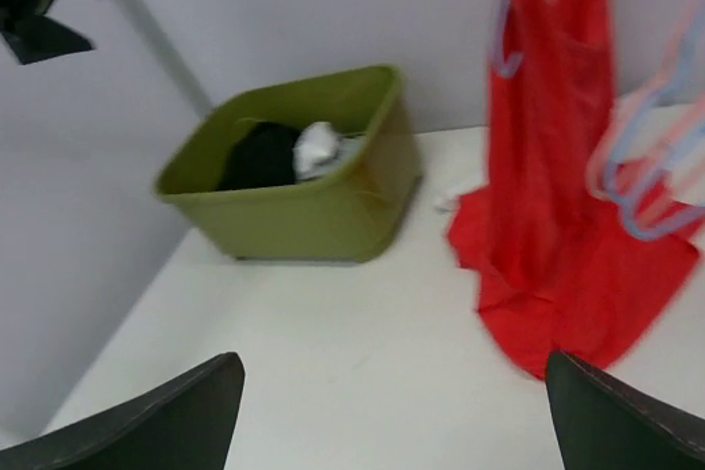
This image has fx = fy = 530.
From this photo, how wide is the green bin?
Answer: 37.6 cm
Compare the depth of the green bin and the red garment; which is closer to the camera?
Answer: the red garment
